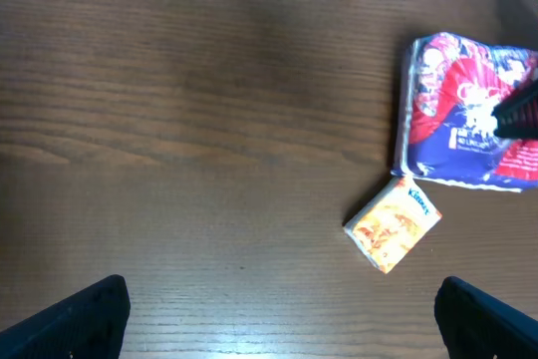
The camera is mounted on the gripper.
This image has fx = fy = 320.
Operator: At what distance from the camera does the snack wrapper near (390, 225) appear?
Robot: 28.4 cm
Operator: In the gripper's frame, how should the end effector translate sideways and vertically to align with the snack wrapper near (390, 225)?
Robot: right: 9.6 cm, down: 8.8 cm
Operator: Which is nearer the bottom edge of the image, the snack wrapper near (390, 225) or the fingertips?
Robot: the fingertips
